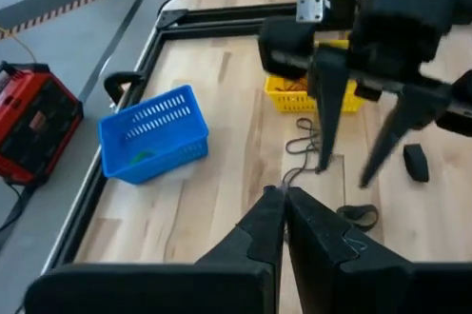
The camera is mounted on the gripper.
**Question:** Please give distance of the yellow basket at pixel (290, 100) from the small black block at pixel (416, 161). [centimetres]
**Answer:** approx 19.2cm

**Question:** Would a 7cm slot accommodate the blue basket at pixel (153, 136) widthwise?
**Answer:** No

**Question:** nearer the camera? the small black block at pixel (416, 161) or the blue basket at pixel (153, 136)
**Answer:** I'd say the small black block.

